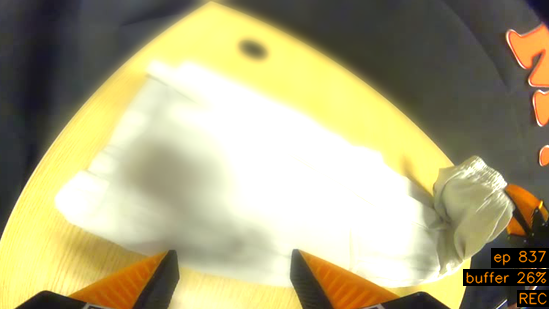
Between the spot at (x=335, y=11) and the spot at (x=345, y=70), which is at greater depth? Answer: The spot at (x=345, y=70).
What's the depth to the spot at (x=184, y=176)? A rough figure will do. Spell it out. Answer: Eight inches.
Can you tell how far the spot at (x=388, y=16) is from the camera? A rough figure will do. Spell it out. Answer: Fourteen inches.
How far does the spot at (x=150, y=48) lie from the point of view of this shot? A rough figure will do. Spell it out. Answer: Ten inches.
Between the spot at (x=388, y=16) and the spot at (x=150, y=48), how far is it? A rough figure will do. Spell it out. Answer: Seventeen inches.
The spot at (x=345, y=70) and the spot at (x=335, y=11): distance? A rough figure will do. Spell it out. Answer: Six inches.
